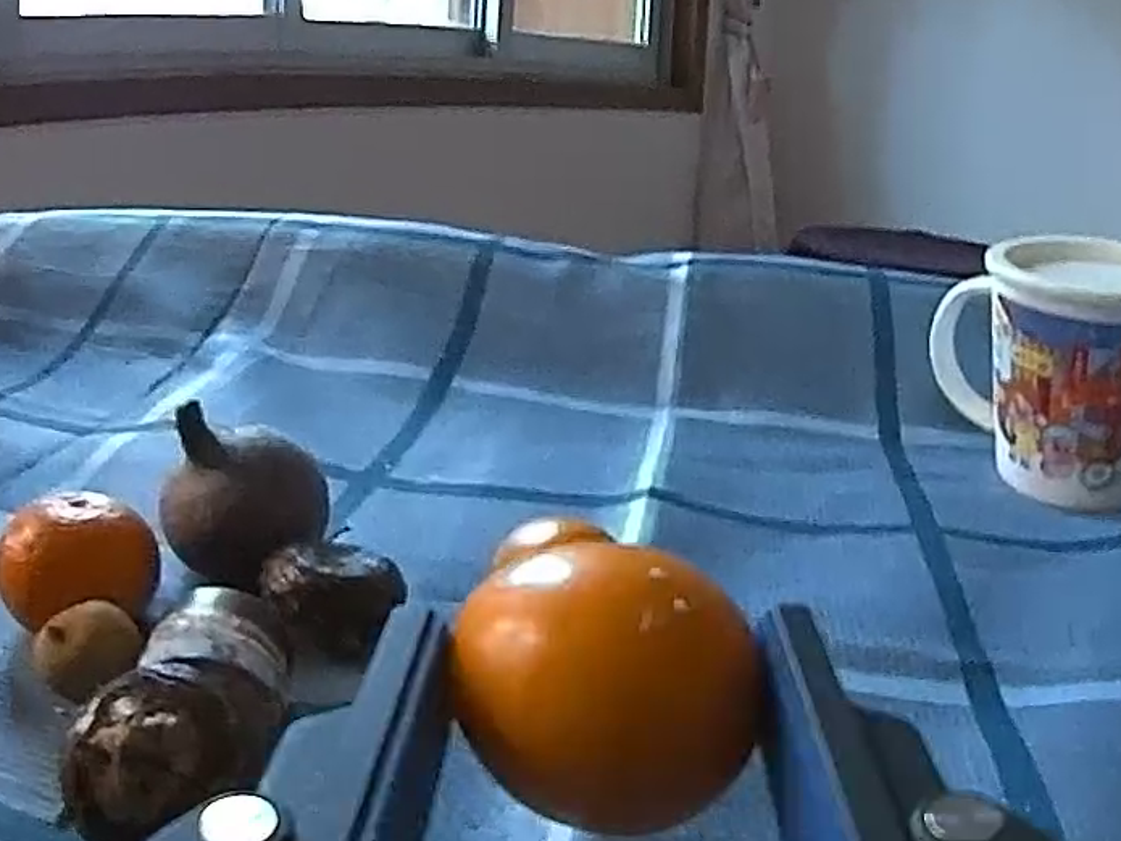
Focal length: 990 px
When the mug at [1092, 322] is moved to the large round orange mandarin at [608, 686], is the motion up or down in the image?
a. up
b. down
b
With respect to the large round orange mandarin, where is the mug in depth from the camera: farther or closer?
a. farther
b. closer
a
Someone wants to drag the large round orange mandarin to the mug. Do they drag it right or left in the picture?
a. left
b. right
b
